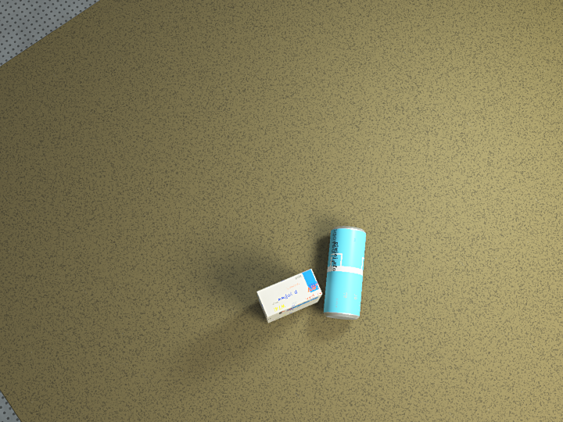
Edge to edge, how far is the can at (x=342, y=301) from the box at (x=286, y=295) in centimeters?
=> 0.9
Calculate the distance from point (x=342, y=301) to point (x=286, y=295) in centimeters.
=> 10.4
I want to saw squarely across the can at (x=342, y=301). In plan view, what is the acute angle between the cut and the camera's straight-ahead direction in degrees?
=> 84
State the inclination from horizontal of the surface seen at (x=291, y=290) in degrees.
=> 0
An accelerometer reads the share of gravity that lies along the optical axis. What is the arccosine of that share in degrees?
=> 13
